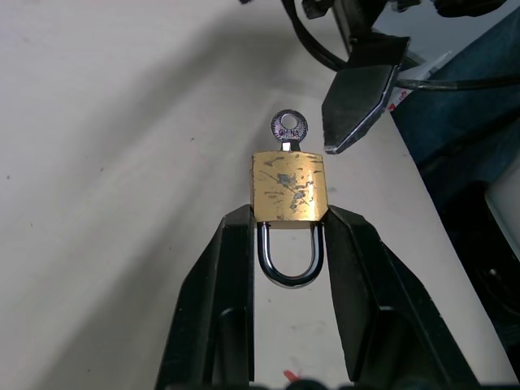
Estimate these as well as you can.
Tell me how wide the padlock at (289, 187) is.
2.2 centimetres
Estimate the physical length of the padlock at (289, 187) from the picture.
5.6 centimetres
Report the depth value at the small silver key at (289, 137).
10.4 centimetres
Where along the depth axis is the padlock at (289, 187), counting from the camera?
9.0 centimetres
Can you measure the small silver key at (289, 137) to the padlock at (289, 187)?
2.1 centimetres
